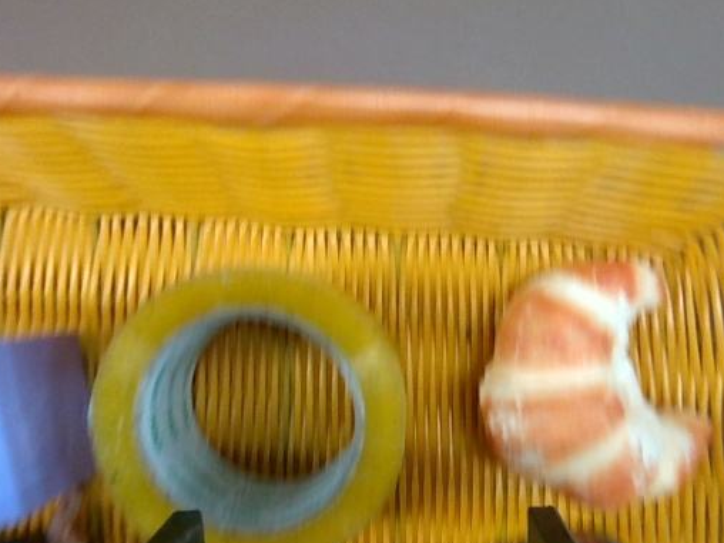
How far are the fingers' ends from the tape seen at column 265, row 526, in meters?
0.062 metres
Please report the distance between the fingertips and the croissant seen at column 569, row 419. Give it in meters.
0.083 metres
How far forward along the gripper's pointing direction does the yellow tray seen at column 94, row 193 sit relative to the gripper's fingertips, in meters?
0.066 metres
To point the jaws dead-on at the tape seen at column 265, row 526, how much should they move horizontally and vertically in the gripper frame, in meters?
left by 0.041 metres, down by 0.024 metres
